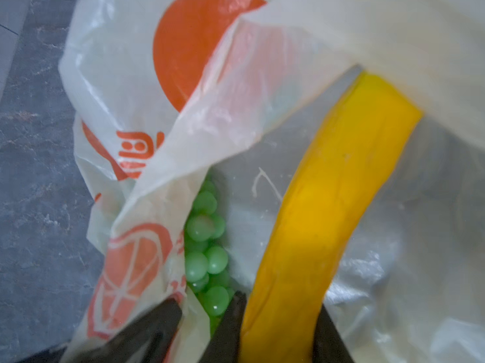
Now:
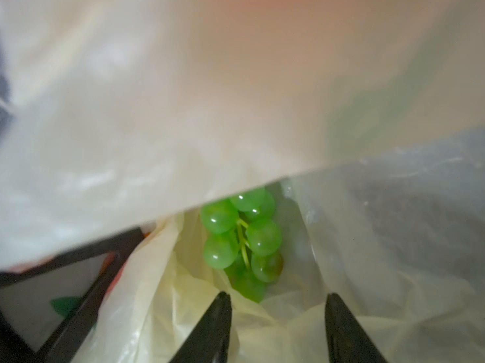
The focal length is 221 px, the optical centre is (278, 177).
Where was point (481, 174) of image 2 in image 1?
[345, 258]
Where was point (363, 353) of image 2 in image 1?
on the gripper
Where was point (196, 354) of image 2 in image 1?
on the gripper
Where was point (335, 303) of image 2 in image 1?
on the gripper
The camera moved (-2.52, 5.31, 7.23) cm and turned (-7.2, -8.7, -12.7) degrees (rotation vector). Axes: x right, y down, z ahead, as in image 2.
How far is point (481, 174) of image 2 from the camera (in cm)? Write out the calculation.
In image 1: (345, 258)
Lens distortion: small
Without the rotation = (345, 258) rotated by (7.2, 8.7, 12.7) degrees = (363, 248)
Shift in x = 363 - 481 = -118 px
Pixels from centre = 363 - 278 = 85 px
Depth = (focal length * move right - pixels from centre * move ahead) / shift = (221 * (-2.52) - 85 * 7.23) / (-118) = (-556.92 - 614.55) / (-118) = -1171.47 / (-118) = 9.9 cm
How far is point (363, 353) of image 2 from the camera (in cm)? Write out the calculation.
In image 1: it moves with the camera, so can't triangulate
Depth ~ 6.1 cm
